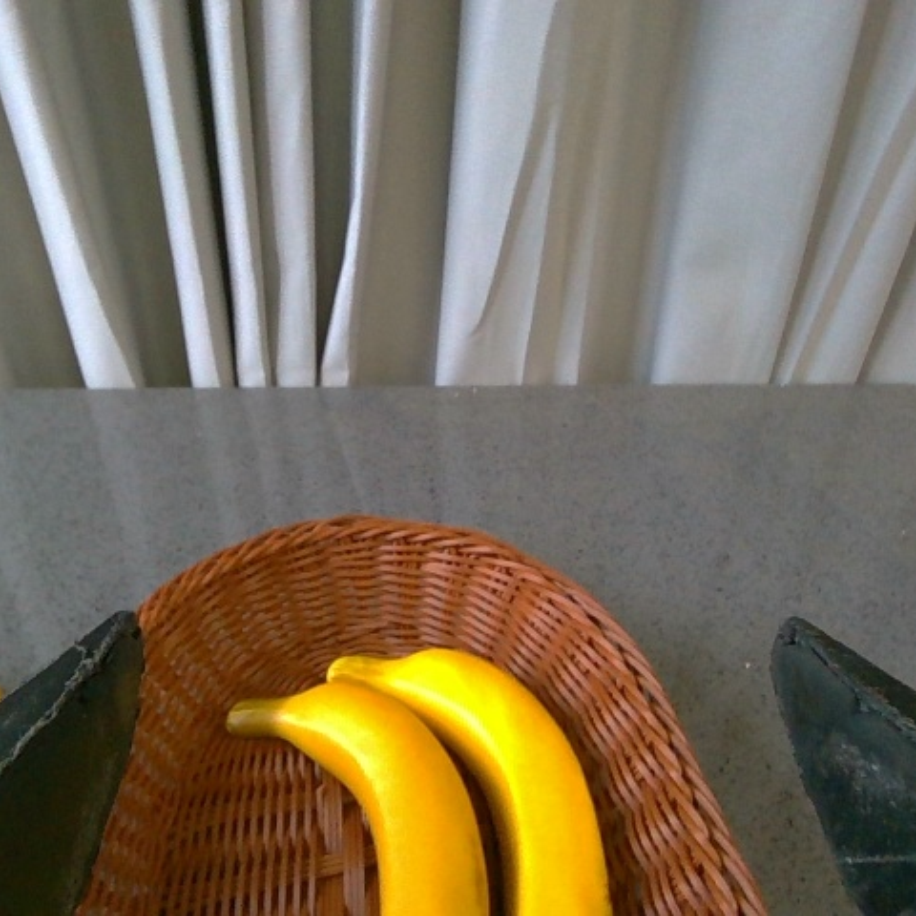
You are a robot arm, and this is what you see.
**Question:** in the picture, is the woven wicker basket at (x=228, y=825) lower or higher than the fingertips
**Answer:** The woven wicker basket at (x=228, y=825) is lower in the picture.

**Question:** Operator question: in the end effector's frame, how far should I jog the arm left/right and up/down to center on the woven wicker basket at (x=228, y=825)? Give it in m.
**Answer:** The gripper should go 0.078 m left and 0.217 m down.

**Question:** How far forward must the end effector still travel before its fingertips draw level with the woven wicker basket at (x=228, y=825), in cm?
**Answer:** Something like 12.2 cm.

